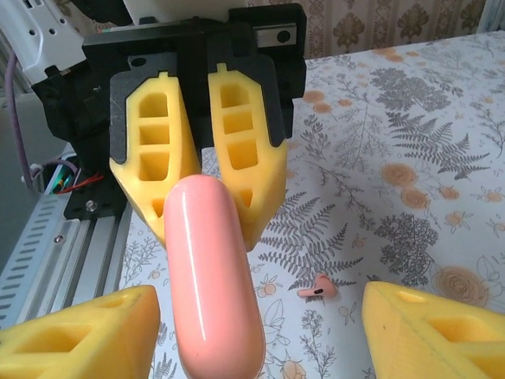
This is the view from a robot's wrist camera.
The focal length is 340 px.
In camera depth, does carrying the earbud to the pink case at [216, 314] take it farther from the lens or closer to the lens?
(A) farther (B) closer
(B)
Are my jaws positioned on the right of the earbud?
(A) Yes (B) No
(B)
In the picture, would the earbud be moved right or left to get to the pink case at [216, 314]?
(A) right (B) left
(B)
